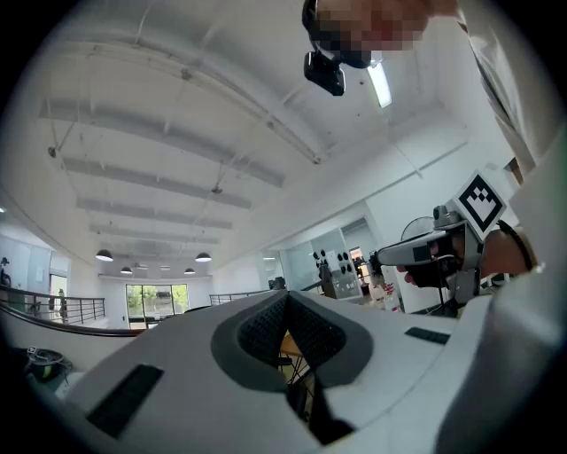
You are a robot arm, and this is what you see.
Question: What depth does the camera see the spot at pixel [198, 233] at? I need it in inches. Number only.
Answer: 191.2

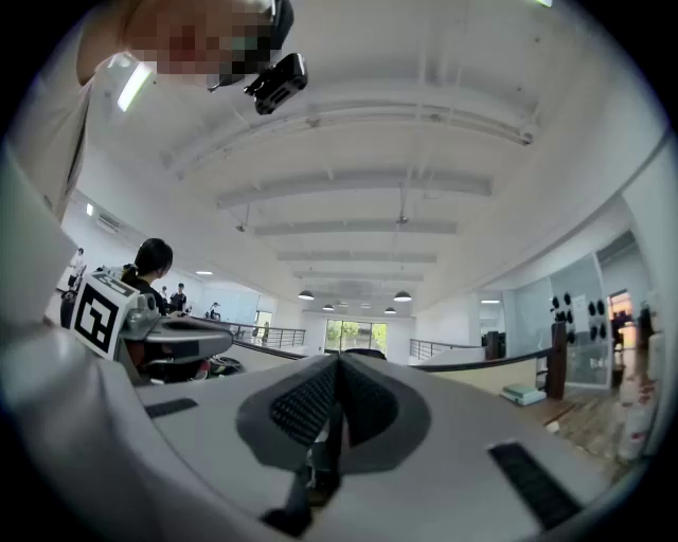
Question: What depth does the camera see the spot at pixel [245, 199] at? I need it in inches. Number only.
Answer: 115.5

